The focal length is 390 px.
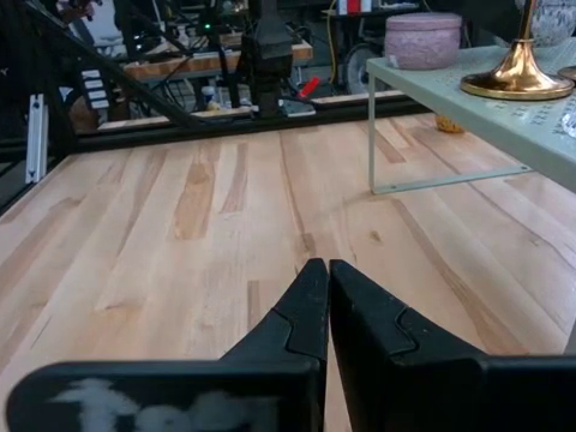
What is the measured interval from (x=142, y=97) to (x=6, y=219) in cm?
28.1

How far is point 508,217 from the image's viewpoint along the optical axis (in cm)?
38.6

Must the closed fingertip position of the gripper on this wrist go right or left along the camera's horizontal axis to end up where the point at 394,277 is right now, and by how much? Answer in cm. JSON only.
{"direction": "right", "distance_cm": 7.7}

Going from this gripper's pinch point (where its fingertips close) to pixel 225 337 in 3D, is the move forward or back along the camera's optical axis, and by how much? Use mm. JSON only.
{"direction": "forward", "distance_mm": 181}

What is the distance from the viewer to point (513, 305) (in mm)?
288

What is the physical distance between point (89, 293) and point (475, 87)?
1.141ft

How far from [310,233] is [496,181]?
0.236 m

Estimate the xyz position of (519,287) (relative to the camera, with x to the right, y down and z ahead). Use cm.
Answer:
(18.3, 5.6, 30.3)

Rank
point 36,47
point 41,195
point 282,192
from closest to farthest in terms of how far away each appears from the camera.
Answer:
point 282,192 → point 41,195 → point 36,47

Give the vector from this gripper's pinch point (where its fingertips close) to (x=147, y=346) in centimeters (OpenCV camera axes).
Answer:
(-11.7, 7.8, 18.1)

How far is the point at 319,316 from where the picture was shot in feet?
0.238

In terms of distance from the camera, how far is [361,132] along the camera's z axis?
639 mm

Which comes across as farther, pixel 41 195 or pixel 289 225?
pixel 41 195

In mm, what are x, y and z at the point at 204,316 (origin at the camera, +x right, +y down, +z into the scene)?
(-66, 79, 311)

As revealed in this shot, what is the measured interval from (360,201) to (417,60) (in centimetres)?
17.0

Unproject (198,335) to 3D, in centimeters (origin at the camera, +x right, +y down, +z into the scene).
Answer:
(-6.7, 8.9, 29.4)

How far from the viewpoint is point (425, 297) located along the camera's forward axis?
11.99 inches

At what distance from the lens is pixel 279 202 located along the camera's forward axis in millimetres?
460

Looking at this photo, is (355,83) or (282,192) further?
(355,83)

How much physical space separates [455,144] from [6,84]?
733mm

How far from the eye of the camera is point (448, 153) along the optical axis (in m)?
0.536

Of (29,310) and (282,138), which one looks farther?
(282,138)

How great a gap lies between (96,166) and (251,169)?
0.262 metres

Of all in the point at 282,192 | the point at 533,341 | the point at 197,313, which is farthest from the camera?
the point at 282,192

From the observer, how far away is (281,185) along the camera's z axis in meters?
0.500

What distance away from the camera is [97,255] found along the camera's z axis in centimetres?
40.1

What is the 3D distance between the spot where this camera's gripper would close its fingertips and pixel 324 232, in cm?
29.0
